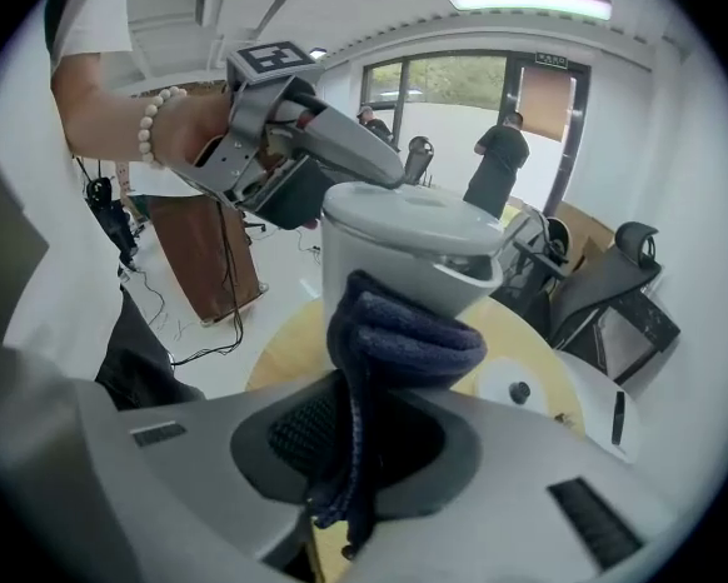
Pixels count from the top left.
Which is nearer in depth, the spot at (204, 165) or the spot at (232, 305)?
The spot at (204, 165)
Which is nearer in depth, the spot at (433, 362) or the spot at (442, 160)?
The spot at (433, 362)
Which is nearer in depth, the spot at (492, 393) or the spot at (287, 284)?
The spot at (492, 393)
